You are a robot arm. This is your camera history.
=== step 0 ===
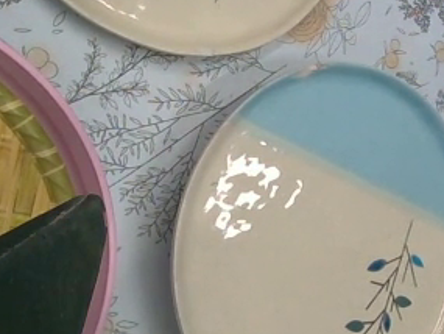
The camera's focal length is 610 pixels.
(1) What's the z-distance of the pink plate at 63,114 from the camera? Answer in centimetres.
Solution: 24.8 cm.
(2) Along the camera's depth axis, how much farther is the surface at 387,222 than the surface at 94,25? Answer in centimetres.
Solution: 5.2 cm.
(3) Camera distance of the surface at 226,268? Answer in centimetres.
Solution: 31.2 cm.
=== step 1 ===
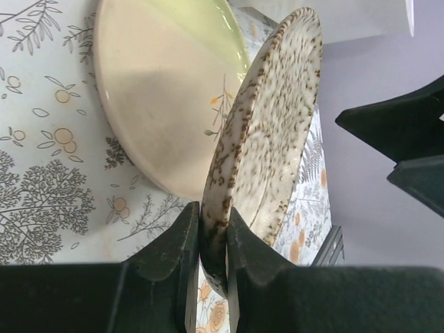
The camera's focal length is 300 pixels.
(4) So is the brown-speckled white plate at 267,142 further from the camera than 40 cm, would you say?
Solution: No.
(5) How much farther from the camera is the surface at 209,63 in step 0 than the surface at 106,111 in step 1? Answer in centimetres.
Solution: 13.2 cm.
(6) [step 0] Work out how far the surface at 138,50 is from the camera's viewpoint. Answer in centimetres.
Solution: 31.6 cm.
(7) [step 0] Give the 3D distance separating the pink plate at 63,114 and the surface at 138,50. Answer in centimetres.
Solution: 8.1 cm.
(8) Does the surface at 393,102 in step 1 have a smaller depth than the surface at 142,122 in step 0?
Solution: Yes.
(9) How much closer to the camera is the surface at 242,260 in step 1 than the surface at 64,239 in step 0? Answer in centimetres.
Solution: 5.1 cm.
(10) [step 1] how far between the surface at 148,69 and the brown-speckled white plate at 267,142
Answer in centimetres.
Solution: 12.1 cm.
